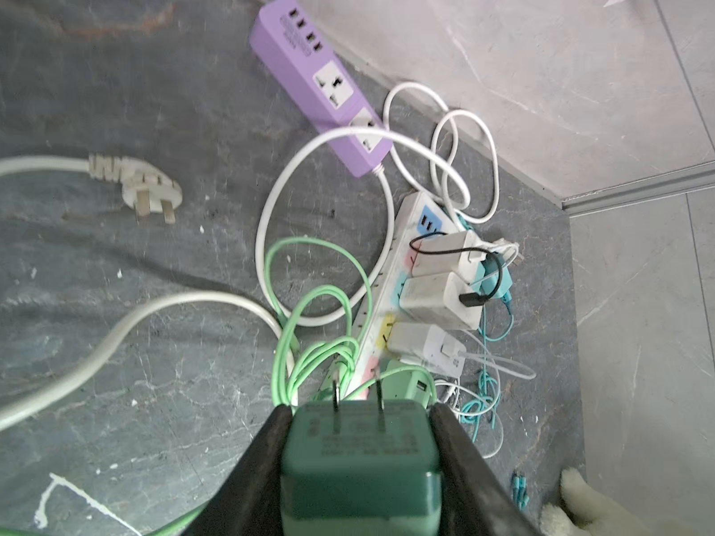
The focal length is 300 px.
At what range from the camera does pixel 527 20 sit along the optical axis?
11.98 inches

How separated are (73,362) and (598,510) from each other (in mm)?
672

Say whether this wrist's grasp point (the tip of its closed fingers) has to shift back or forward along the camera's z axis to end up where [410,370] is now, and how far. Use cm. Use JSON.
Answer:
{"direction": "forward", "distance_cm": 14.9}

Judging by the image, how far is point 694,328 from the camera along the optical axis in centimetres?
52.1

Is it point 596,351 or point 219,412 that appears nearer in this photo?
point 219,412

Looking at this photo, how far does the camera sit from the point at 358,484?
7.2cm

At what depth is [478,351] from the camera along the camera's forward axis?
0.42m

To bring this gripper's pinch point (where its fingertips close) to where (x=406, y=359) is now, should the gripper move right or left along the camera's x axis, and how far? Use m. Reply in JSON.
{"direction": "right", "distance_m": 0.042}

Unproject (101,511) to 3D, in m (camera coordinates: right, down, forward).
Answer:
(-0.155, 0.137, 0.190)

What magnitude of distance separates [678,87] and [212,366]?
1.999ft

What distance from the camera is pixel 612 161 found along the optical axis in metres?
0.53

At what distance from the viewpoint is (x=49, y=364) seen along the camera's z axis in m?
0.18

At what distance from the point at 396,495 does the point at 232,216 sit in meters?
0.23

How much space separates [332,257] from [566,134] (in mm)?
446

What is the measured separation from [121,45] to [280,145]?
0.412ft

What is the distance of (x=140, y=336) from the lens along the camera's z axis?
20.7 cm

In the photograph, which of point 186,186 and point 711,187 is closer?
point 186,186

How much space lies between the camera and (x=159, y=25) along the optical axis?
22.8cm

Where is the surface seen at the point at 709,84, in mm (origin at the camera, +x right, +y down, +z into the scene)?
(445, -216, 358)

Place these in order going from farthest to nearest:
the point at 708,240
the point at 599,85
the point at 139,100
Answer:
the point at 708,240, the point at 599,85, the point at 139,100

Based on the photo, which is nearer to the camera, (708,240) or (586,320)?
(708,240)

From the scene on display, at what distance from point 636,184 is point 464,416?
1.894ft

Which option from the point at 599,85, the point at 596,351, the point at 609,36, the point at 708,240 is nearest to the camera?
the point at 609,36

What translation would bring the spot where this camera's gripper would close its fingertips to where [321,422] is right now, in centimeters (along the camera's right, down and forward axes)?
(-1.1, -0.8, -1.3)

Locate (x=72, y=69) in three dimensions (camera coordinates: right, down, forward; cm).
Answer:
(-19.0, -12.4, 19.7)

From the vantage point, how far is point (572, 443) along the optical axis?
54.9 cm

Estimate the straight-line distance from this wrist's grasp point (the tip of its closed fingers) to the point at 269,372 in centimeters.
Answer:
17.7
